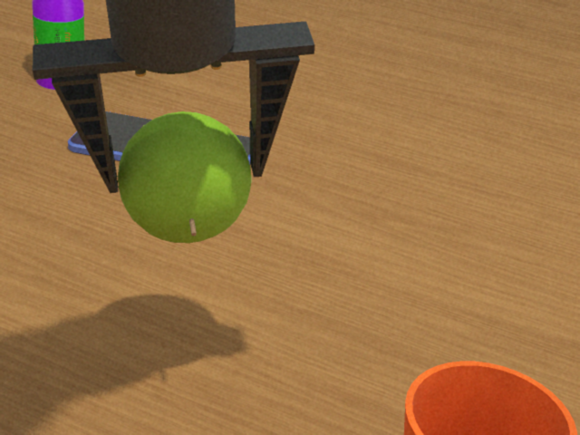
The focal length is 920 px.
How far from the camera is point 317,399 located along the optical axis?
0.520 metres

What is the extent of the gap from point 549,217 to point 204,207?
36.2 cm

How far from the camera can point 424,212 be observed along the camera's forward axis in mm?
716

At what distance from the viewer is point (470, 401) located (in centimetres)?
42.4

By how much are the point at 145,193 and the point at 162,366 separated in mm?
121

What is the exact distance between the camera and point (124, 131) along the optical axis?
2.523 ft

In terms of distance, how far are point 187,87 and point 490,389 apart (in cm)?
53.9

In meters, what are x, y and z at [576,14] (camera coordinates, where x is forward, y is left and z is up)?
(1.209, -0.378, 0.268)

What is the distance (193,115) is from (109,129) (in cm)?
31.2

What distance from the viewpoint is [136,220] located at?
47.8 centimetres

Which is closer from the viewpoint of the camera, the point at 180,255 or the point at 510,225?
the point at 180,255

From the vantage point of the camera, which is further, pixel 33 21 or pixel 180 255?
pixel 33 21

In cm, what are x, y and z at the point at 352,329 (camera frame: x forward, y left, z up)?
(57.9, -3.9, -7.1)

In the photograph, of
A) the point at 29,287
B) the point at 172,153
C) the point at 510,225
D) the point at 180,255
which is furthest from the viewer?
the point at 510,225

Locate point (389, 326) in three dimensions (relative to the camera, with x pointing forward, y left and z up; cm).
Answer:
(58.5, -6.3, -7.0)

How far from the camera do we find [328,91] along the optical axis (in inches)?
35.69

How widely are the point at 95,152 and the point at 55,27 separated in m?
0.409

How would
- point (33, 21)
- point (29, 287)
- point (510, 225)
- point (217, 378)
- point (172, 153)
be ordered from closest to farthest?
point (172, 153) < point (217, 378) < point (29, 287) < point (510, 225) < point (33, 21)

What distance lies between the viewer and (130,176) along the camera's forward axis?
465 millimetres

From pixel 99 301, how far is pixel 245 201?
0.148 m

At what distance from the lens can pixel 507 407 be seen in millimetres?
420

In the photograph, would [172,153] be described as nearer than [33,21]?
Yes

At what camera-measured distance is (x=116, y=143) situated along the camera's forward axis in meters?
0.749
